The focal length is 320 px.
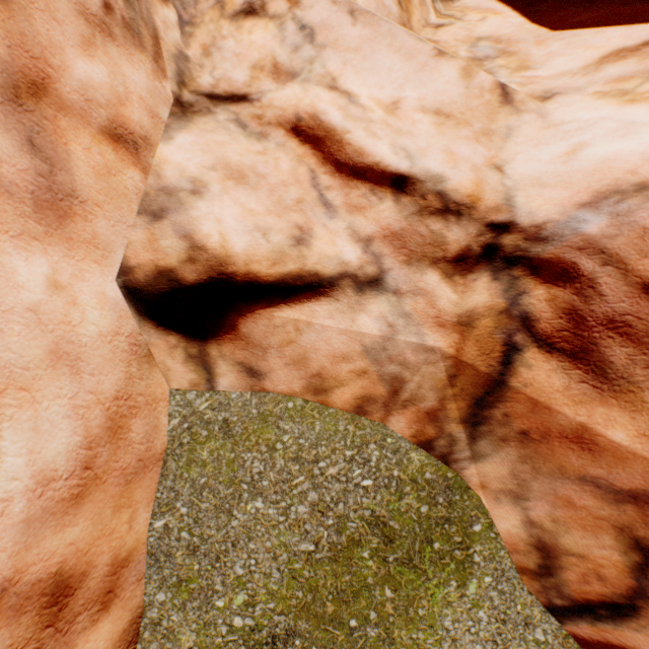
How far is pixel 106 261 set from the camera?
2.76 m

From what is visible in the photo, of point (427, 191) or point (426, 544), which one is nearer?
point (426, 544)

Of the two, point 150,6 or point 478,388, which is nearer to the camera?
point 478,388

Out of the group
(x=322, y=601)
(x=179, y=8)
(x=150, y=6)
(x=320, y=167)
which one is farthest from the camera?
(x=179, y=8)

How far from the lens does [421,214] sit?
10.5ft

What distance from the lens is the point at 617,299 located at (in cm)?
242

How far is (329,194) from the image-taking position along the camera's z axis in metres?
3.44

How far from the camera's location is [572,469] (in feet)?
8.13

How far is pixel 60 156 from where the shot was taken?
102 inches

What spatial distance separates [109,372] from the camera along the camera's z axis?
256 cm

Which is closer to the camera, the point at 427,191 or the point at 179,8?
the point at 427,191

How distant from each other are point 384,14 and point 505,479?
22.2 feet

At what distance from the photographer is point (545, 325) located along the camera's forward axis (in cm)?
255

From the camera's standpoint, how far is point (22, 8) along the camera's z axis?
8.50 feet

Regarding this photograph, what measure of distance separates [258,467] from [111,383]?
53.9 inches

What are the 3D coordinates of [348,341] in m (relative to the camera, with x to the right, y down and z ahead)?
(0.21, 0.15, 2.83)

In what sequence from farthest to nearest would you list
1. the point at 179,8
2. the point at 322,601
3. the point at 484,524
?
the point at 179,8, the point at 484,524, the point at 322,601

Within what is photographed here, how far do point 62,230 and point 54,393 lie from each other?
1.24 metres

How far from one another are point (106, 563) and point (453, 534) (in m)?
2.74

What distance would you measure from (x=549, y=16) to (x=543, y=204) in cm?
369

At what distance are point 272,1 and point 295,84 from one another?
1393 mm

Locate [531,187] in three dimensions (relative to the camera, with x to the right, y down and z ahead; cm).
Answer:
(195, -129, 305)

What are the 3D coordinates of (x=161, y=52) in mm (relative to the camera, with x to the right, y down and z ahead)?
(-2014, -3369, 4016)
